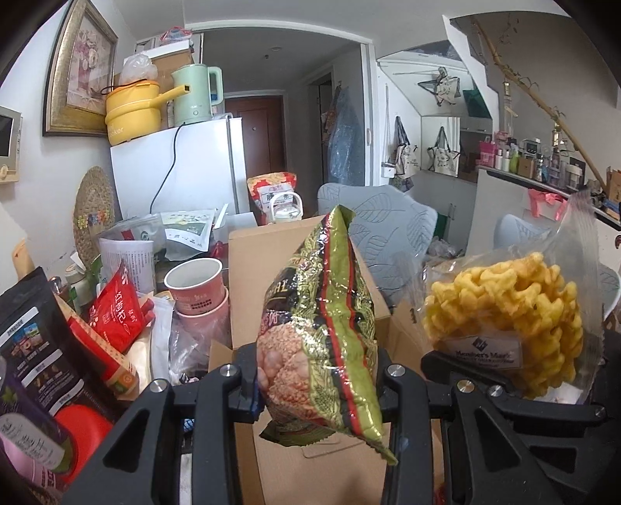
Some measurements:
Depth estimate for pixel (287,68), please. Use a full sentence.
Looking through the camera, pixel (287,68) is about 1.990 m away.
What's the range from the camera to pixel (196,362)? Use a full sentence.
From the lens, pixel (196,362) is about 0.239 m away.
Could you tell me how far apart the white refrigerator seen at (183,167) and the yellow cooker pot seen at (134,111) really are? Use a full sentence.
A string stretched from the white refrigerator seen at (183,167) to the yellow cooker pot seen at (134,111) would measure 0.290 m.
